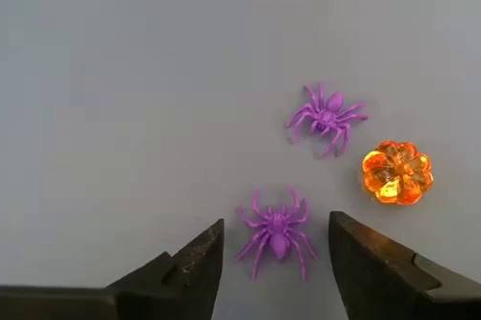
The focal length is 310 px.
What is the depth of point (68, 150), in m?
0.119
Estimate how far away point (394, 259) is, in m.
0.072
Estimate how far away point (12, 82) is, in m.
0.129
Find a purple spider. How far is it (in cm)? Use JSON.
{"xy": [330, 119], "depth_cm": 12.2}
